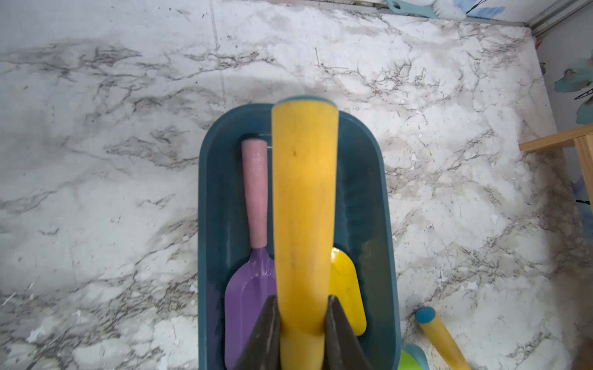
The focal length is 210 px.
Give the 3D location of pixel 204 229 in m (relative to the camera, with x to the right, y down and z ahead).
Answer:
(-0.070, 0.028, 0.153)

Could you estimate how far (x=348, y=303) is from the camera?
0.22m

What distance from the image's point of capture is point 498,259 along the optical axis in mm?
319

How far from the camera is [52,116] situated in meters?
0.19

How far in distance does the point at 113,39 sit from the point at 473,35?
53.3 cm

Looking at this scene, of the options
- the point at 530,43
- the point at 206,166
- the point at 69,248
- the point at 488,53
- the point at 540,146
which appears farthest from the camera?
the point at 530,43

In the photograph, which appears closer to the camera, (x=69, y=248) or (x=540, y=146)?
(x=69, y=248)

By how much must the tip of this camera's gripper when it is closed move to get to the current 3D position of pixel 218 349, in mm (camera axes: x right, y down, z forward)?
(-69, 79, 82)

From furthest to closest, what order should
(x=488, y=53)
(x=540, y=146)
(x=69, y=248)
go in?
(x=488, y=53) → (x=540, y=146) → (x=69, y=248)

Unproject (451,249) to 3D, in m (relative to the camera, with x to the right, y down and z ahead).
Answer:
(0.217, 0.081, 0.297)

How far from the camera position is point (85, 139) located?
0.20 m

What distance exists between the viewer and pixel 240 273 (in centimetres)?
20.8

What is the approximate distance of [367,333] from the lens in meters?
0.21

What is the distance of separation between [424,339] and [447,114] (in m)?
0.31

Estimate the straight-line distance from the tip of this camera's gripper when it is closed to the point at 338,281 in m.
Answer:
0.15

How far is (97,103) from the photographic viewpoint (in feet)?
0.66

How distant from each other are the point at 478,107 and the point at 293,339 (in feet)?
1.47

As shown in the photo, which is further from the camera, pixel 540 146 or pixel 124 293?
pixel 540 146

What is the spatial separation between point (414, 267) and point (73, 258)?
1.208 feet

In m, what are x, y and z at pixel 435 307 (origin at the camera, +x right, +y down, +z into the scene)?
(0.182, 0.149, 0.278)

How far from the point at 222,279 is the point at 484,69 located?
0.51 metres

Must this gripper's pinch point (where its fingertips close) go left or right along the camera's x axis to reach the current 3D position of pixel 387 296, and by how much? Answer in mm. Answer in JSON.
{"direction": "right", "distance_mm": 82}

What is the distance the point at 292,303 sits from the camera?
0.210 feet

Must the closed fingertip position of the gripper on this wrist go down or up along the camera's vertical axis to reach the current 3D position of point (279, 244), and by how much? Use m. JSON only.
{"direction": "up", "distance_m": 0.034}

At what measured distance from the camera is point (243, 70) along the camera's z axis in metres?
0.24

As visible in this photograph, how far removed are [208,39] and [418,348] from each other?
42.1 cm

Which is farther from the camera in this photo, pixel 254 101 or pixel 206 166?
pixel 254 101
